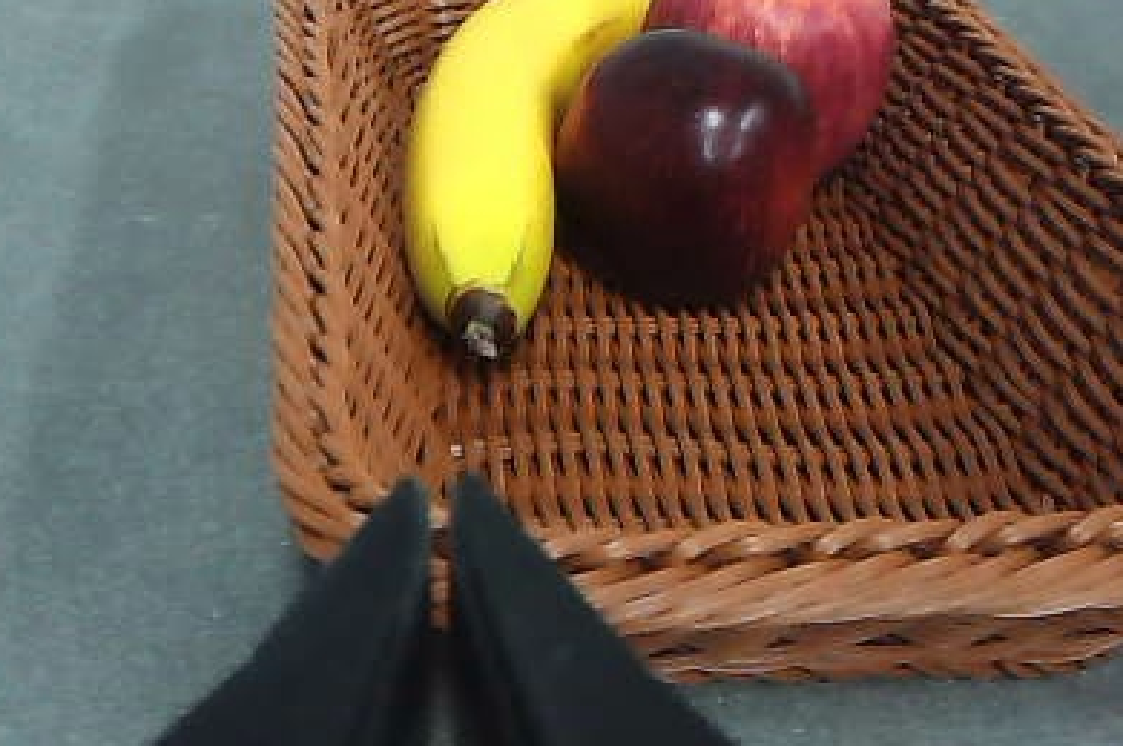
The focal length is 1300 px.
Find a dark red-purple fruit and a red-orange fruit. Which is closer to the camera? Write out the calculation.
Dark red-purple fruit: pixel (693, 156), depth ≈ 29.8 cm
Red-orange fruit: pixel (788, 7), depth ≈ 33.7 cm
Compare the depths: 29.8 < 33.7
Closer to the camera: dark red-purple fruit
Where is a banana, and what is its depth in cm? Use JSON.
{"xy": [489, 133], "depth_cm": 31.9}
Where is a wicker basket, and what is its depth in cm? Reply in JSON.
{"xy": [1110, 345], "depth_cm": 27.6}
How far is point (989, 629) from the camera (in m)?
0.230
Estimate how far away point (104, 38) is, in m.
0.460
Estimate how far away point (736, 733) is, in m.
0.237
